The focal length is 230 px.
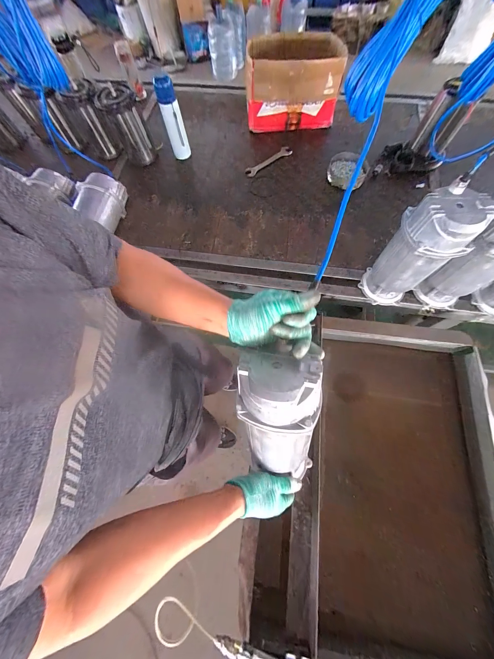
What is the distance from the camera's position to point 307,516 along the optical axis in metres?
0.530

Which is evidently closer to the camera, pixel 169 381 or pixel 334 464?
pixel 169 381

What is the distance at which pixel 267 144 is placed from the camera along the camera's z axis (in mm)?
1043

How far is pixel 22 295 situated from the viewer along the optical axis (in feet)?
0.611

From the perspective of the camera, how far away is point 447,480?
0.633 meters

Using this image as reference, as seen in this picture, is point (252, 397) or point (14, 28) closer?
point (252, 397)

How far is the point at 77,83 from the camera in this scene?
82.2 centimetres

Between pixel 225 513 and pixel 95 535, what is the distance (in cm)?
18.3

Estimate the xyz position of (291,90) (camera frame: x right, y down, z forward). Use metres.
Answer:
(0.169, -0.912, 0.877)

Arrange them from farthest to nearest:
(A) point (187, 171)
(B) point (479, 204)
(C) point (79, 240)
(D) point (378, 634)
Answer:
1. (A) point (187, 171)
2. (D) point (378, 634)
3. (B) point (479, 204)
4. (C) point (79, 240)

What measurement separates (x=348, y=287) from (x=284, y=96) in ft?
2.710

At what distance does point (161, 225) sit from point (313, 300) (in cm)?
77.5

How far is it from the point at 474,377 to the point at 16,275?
96.2 centimetres

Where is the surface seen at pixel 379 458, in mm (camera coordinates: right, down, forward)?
(421, 409, 731)

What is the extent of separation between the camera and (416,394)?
73.1cm

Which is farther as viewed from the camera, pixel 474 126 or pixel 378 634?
pixel 474 126

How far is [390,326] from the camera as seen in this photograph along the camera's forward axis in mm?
678

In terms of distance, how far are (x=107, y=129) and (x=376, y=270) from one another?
44.86 inches

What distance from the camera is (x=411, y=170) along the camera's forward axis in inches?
33.49

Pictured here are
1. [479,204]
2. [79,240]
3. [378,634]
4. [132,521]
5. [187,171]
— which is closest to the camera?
[79,240]

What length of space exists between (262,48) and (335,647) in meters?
1.964

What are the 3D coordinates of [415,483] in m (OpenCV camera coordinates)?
(0.489, 0.447, 0.669)

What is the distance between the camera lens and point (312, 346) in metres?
0.361
